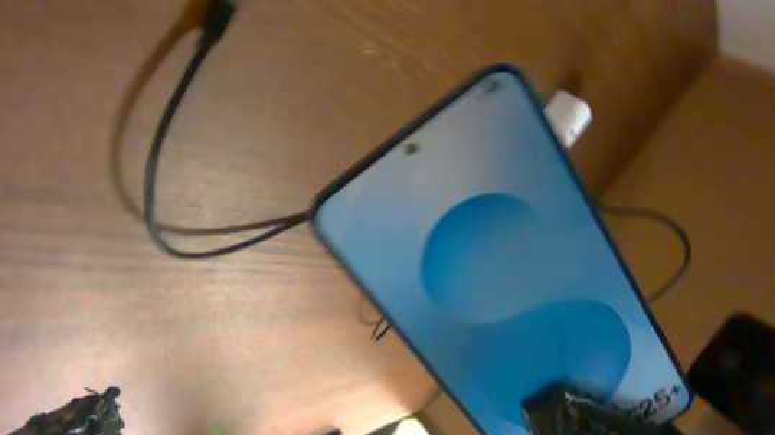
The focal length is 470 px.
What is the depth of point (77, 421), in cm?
7.8
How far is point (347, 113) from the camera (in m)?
0.30
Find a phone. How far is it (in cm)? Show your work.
Position in the image: (458, 228)
Endpoints: (408, 343), (604, 228)
Size in pixels = √((604 − 408)² + (343 − 228)²) = 227 px
True size ≈ 7.4 cm
Depth = focal length × true size ÷ size in pixels = 470 × 7.4 ÷ 227 = 15.3 cm
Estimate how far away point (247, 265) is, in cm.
33.4
